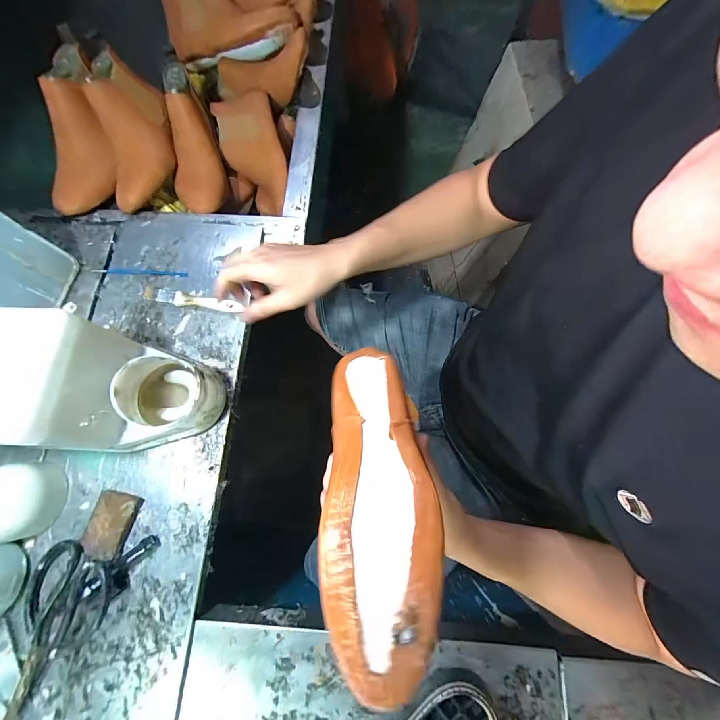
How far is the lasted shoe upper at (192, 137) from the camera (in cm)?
56.3
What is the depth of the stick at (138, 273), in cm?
48.4
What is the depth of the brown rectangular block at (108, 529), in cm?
37.7
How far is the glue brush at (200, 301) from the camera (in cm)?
46.9
